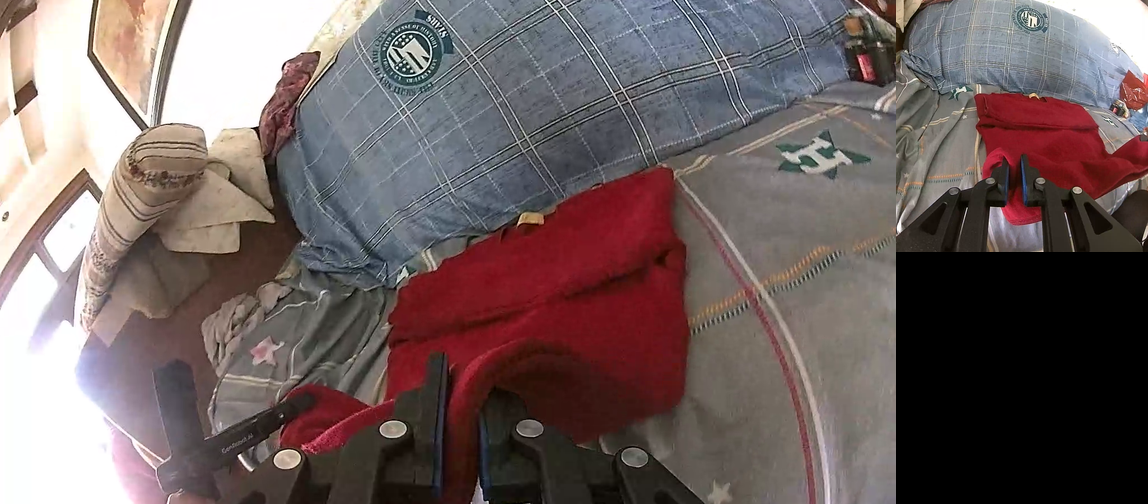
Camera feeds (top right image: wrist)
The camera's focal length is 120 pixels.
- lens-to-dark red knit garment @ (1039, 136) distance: 0.287 metres
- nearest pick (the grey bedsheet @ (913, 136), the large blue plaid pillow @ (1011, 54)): the grey bedsheet
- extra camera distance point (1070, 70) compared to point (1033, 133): 0.182 metres
